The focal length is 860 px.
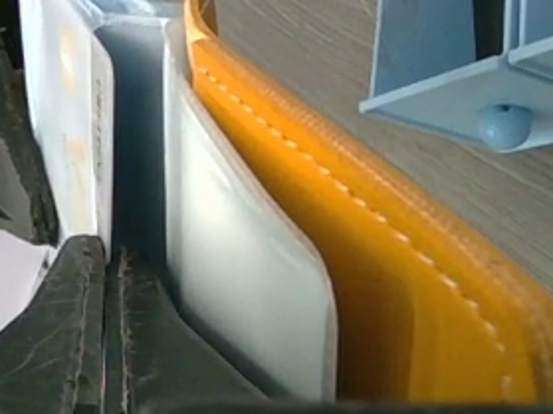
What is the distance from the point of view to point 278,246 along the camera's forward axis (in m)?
0.100

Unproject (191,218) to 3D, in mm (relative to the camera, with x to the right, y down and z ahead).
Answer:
(-12, 2, 116)

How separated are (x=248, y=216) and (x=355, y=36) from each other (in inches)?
16.28

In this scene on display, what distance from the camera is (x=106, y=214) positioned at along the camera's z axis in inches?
5.17

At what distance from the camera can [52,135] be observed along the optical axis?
0.167m

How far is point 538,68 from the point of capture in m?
0.297

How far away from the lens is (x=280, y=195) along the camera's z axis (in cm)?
10.6

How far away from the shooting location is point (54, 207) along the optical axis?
17.7 cm

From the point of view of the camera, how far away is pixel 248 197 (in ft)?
0.339

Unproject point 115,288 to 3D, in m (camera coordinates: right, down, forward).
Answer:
(-0.022, 0.011, 0.115)

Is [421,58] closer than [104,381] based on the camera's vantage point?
No

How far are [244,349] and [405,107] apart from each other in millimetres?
249

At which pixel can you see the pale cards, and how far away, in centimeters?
[80, 125], 13.9 centimeters

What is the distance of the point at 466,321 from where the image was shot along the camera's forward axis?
3.42 inches

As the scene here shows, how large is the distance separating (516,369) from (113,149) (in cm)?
6.6

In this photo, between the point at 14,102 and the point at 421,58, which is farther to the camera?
the point at 421,58
